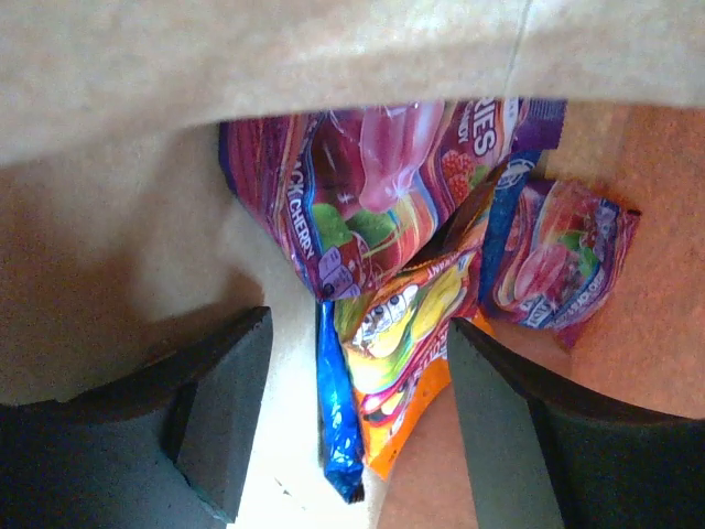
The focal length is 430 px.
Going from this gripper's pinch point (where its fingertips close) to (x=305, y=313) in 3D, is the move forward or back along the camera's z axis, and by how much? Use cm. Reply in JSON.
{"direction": "forward", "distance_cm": 2.1}

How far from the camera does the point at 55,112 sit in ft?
0.24

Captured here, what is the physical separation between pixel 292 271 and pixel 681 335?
20.0 cm

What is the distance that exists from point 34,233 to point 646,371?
0.28m

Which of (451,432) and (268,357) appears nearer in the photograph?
(268,357)

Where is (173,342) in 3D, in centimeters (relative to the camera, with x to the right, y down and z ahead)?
(-4.9, 1.9, 11.2)

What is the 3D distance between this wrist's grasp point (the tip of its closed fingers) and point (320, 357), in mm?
45

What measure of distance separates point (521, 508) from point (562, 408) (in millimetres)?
24

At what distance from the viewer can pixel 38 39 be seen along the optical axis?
0.07 m

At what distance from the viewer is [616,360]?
0.860ft

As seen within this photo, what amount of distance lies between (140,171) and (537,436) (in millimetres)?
94

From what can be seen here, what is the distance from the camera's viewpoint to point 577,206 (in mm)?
268

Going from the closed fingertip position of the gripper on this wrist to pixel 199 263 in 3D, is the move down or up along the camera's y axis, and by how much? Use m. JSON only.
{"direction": "up", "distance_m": 0.020}

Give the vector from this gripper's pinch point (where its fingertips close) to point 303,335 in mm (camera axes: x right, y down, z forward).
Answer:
(-22, 9, 24)

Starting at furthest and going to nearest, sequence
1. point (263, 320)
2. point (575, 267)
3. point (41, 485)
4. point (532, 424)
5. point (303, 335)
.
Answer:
point (575, 267), point (303, 335), point (263, 320), point (532, 424), point (41, 485)

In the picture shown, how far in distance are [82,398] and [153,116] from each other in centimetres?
5.6

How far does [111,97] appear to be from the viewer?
0.08 m

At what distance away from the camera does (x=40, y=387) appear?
0.08 m

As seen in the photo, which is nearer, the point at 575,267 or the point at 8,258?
the point at 8,258

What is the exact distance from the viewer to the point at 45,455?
49mm

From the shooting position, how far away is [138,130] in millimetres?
88

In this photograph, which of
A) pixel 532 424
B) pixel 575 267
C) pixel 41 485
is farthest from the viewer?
pixel 575 267

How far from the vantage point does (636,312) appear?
24.8 centimetres

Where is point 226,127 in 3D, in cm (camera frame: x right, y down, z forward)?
(-3.3, -3.5, 10.5)

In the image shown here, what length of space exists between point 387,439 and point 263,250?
0.15 meters

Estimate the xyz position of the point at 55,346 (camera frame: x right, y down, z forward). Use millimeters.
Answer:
(-61, 16, 85)

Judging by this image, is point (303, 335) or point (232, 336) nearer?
point (232, 336)
